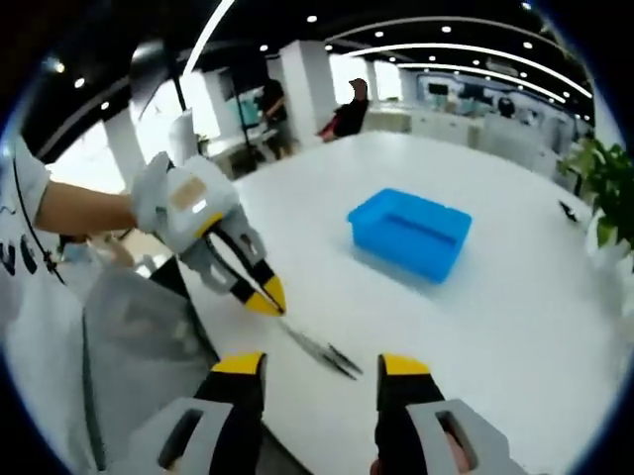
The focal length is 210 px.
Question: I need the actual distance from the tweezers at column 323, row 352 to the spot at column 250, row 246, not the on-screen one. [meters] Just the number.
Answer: 0.142

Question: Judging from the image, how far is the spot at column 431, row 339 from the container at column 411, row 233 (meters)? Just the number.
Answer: 0.194

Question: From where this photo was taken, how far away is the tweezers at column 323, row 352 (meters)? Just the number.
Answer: 0.218

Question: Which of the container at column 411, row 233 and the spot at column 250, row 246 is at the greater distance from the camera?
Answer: container at column 411, row 233

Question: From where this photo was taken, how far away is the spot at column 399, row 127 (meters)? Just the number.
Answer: 3.035

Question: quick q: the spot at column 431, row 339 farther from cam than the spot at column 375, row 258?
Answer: nope

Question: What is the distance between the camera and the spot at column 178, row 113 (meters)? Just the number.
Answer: 2.711

